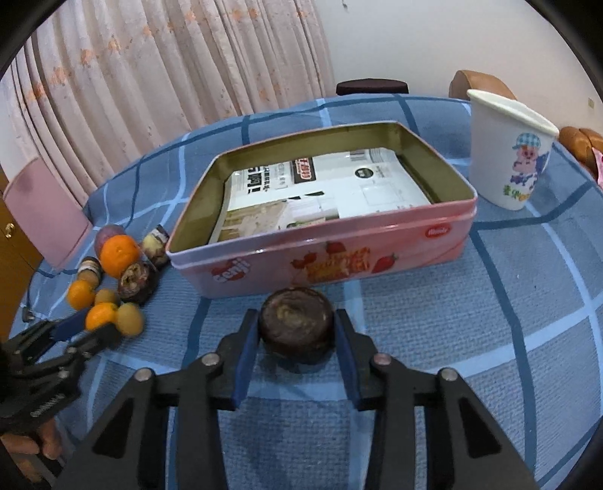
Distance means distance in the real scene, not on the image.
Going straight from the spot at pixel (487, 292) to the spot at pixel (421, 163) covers 122 millimetres.
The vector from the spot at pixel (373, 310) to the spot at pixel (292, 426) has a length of 77 millimetres.
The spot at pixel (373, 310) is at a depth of 125 millimetres.
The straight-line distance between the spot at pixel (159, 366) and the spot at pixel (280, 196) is 181 millimetres.
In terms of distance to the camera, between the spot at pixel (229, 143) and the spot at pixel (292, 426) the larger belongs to the spot at pixel (229, 143).
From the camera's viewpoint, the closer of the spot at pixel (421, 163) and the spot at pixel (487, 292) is the spot at pixel (487, 292).
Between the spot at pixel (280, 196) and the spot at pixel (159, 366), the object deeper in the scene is the spot at pixel (280, 196).
